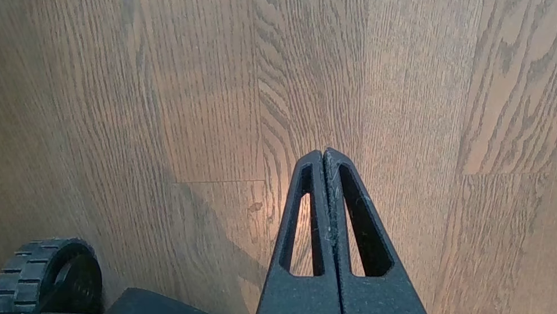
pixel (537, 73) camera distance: 40.7 centimetres
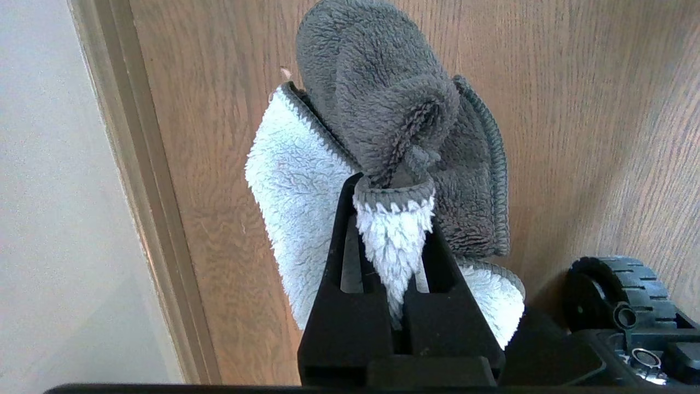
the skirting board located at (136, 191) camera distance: 41.5 centimetres
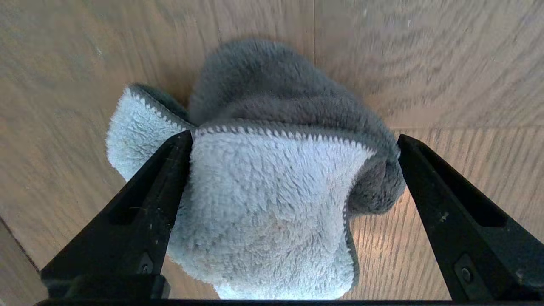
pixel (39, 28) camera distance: 13.1 centimetres
